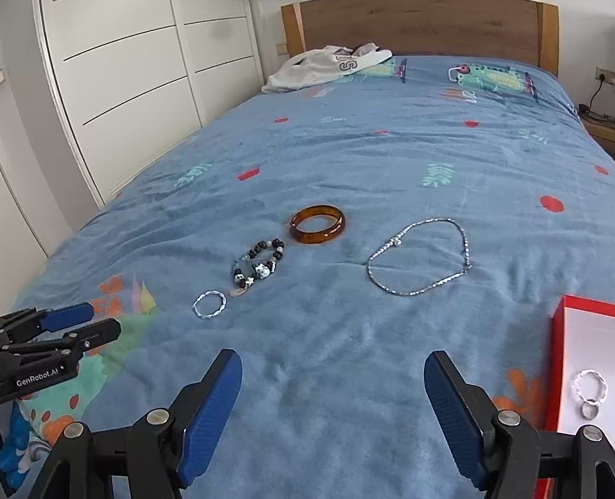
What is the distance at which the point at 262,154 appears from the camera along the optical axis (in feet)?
2.208

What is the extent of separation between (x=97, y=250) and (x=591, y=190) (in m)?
0.987

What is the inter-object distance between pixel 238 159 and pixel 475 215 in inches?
20.08

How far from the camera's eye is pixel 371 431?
0.209 meters

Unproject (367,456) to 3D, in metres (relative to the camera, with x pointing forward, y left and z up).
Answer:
(0.194, -0.043, -0.155)

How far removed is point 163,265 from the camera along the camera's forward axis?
43.0cm

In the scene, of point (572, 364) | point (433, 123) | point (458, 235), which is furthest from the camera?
point (433, 123)

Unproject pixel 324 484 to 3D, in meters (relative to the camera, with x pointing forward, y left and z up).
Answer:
(0.185, -0.009, -0.174)

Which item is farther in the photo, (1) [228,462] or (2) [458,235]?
(2) [458,235]

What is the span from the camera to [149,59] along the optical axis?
43.81 inches

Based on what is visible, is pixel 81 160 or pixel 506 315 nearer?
pixel 506 315

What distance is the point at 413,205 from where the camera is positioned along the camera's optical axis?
42.5 cm

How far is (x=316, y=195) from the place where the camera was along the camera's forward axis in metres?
0.483

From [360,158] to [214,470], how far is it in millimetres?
541

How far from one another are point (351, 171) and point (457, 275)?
0.945 ft

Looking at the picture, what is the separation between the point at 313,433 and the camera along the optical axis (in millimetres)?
220

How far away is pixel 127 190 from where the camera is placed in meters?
0.789

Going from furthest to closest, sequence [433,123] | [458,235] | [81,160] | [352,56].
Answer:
1. [352,56]
2. [81,160]
3. [433,123]
4. [458,235]

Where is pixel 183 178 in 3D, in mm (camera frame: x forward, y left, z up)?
(678, 288, 166)

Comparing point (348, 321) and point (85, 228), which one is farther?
point (85, 228)

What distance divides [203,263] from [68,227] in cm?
156.1

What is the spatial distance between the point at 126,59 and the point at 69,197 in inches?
26.66

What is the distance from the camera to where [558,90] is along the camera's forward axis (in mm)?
891
